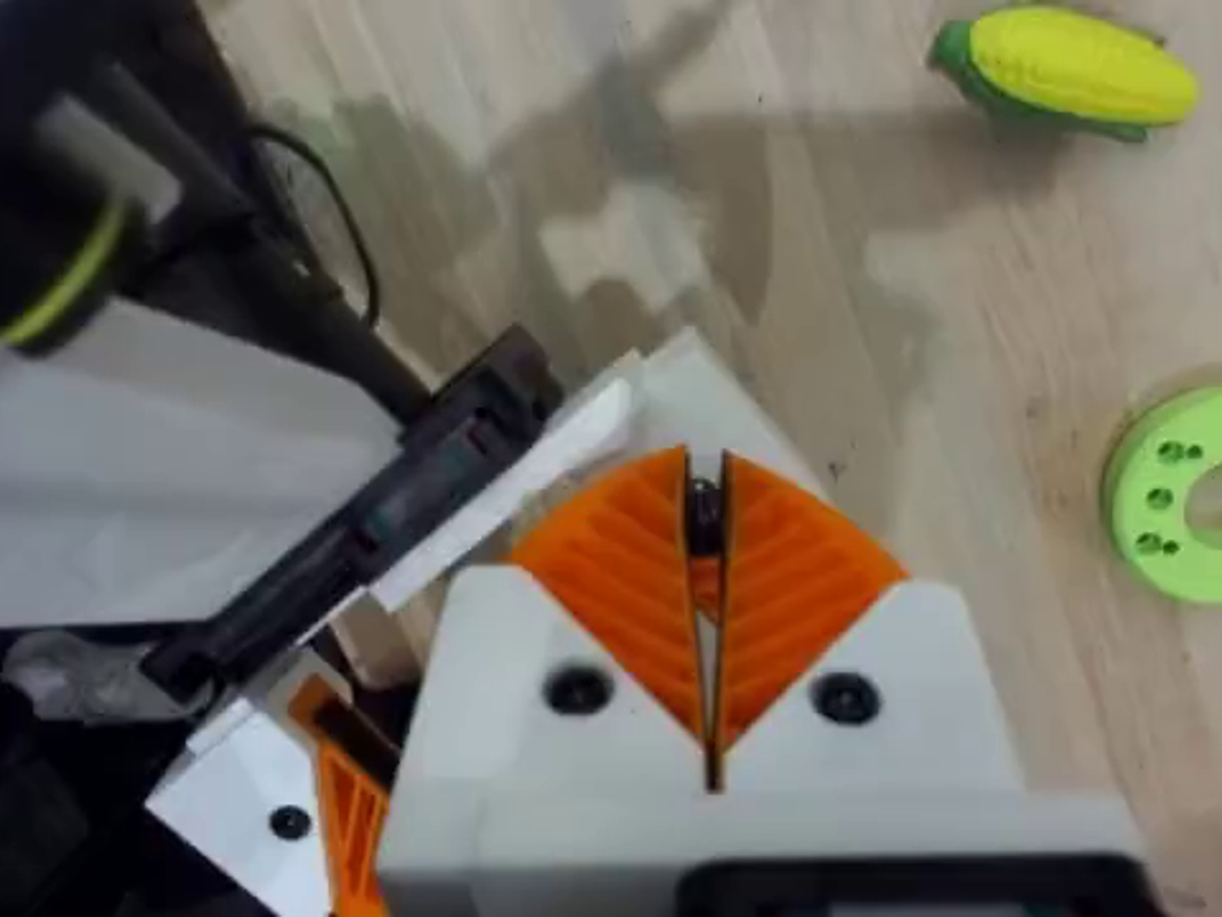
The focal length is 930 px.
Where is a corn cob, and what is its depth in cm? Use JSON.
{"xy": [1070, 72], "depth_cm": 31.1}
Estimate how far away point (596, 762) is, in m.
0.126
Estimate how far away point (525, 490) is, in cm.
18.9
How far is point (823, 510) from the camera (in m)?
0.176
